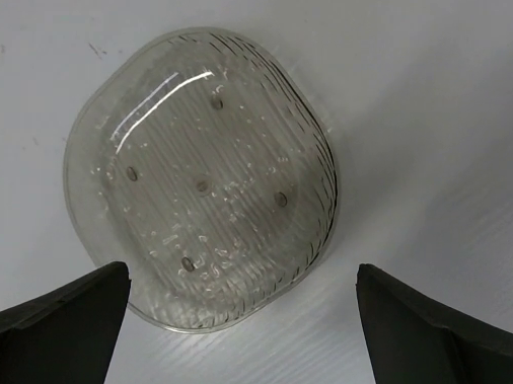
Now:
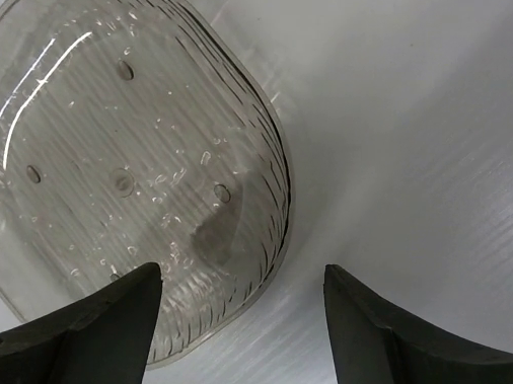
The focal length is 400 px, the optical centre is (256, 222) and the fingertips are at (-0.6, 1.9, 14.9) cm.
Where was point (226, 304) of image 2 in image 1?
[276, 284]
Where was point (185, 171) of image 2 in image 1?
[253, 180]
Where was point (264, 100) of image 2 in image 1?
[323, 130]
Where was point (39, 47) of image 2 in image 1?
[153, 80]
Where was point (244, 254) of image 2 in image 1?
[293, 247]
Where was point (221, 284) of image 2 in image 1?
[272, 269]
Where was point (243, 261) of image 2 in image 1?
[292, 252]
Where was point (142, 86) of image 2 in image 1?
[228, 115]
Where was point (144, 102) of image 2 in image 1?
[228, 127]
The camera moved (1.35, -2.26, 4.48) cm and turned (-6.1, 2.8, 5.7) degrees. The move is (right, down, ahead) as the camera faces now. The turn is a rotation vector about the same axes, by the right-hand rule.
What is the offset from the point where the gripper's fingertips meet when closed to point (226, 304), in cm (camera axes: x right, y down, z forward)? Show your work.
Match in image 1: (276, 284)
Lens distortion: small
Without the rotation = (276, 284) rotated by (6.1, -2.8, -5.7) degrees = (260, 240)
Parallax in y = 240 - 304 = -64 px
Pixels from centre = 240 - 222 = 18 px
Depth = (focal length * move down - pixels from centre * move ahead) / parallax = (400 * (-2.26) - 18 * 4.48) / (-64) = (-904 - 80.64) / (-64) = -984.64 / (-64) = 15.4 cm
Right of the camera = (x - centre x) * depth / focal length = (226 - 256) * 15.4 / 400 = -1.2 cm
Down from the camera = (y - centre y) * depth / focal length = (304 - 222) * 15.4 / 400 = 3.2 cm
Offset = (right, down, depth) - fingertips = (-1.2, 3.2, 15.4) - (-0.6, 1.9, 14.9) = (-0.6, 1.3, 0.5) cm
Between the fingers? maybe
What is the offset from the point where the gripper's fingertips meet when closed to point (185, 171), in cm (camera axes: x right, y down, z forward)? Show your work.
Match in image 1: (253, 180)
Lens distortion: small
Without the rotation = (253, 180) rotated by (6.1, -2.8, -5.7) degrees = (227, 138)
Parallax in x = 227 - 185 = 42 px
Pixels from centre = 227 - 256 = -29 px
Depth = (focal length * move right - pixels from centre * move ahead) / parallax = (400 * 1.35 - (-29) * 4.48) / 42 = (540 - (-129.92)) / 42 = 669.92 / 42 = 16.0 cm
Right of the camera = (x - centre x) * depth / focal length = (185 - 256) * 16.0 / 400 = -2.8 cm
Down from the camera = (y - centre y) * depth / focal length = (171 - 222) * 16.0 / 400 = -2.0 cm
Offset = (right, down, depth) - fingertips = (-2.8, -2.0, 16.0) - (-0.6, 1.9, 14.9) = (-2.2, -3.9, 1.1) cm
Between the fingers? no
